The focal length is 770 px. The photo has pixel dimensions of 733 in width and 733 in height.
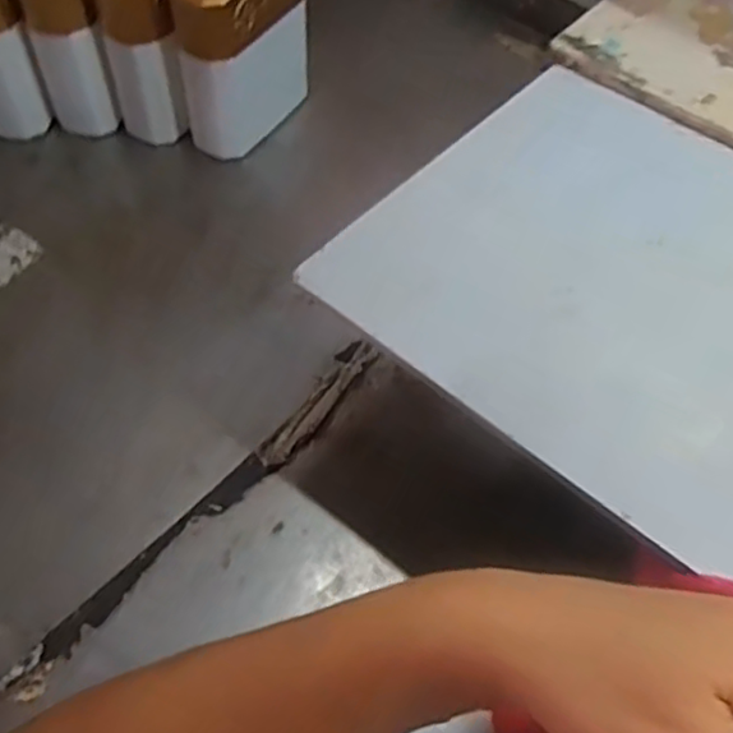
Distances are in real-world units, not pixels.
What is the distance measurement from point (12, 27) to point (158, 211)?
15.6 cm

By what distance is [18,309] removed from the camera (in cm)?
51.7

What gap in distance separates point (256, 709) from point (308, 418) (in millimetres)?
258

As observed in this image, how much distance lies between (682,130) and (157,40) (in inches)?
13.79

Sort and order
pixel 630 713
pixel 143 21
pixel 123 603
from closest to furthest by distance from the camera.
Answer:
pixel 630 713 → pixel 123 603 → pixel 143 21

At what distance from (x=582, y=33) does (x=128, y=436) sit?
37.6cm

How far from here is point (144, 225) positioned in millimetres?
584

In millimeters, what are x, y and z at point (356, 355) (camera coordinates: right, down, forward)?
(-7, -7, 508)

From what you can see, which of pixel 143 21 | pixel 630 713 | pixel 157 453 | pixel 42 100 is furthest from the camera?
pixel 42 100

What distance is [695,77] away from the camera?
463 millimetres

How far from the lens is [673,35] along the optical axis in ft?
1.591

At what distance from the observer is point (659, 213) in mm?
444

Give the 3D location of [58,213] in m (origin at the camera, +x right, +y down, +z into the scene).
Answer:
(-0.242, -0.119, 0.601)

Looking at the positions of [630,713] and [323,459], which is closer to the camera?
[630,713]

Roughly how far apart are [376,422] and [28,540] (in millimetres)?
212

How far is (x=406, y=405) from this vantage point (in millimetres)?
485

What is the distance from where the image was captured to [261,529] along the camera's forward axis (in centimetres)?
44.2

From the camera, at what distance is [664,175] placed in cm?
44.2

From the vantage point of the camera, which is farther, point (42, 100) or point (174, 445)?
point (42, 100)

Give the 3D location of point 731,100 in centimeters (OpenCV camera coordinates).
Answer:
(21.2, -15.5, 45.4)

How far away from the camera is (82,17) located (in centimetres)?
54.1

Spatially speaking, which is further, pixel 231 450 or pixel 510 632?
pixel 231 450

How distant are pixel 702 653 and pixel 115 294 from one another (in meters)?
0.445
